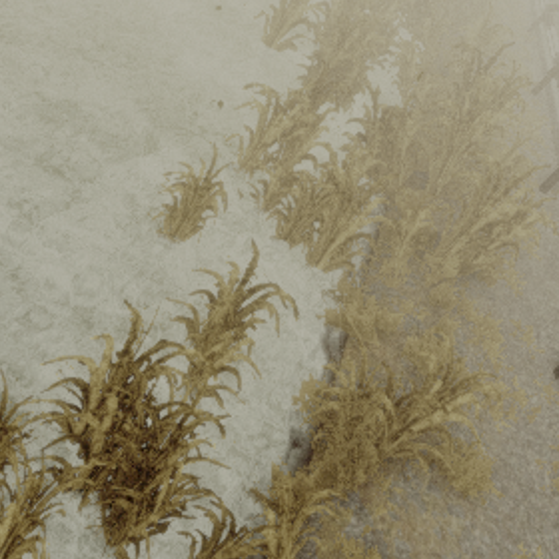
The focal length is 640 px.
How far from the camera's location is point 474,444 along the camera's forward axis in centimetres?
669

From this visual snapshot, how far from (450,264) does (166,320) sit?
376cm

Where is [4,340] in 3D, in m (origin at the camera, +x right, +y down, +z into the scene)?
(-2.50, 0.51, 5.91)

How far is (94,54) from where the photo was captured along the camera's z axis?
366 inches

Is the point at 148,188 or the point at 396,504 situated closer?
the point at 396,504

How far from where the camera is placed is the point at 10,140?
24.4 feet

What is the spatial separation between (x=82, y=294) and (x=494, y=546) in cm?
477

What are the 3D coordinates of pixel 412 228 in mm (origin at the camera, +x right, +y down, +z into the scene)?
(1731, -711, 8299)

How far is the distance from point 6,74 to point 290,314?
4.83 meters

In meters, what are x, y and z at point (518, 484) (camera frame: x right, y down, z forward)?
(2.58, 2.16, 7.23)

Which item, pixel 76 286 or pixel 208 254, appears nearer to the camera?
pixel 76 286

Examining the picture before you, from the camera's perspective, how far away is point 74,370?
6077 mm

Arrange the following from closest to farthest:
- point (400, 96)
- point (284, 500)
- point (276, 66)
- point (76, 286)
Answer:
point (284, 500), point (76, 286), point (276, 66), point (400, 96)

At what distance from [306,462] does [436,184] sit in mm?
5500

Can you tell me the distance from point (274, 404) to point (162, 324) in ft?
4.76

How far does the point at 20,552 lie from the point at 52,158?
4721 mm

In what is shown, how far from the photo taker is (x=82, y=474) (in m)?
4.99

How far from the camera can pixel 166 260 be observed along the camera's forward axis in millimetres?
7470

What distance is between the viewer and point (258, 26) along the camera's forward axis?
41.3 feet

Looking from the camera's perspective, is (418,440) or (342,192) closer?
(418,440)

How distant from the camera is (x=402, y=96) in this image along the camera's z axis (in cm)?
1272

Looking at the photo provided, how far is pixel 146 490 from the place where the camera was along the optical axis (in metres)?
4.55

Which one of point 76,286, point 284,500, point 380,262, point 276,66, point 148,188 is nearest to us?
point 284,500
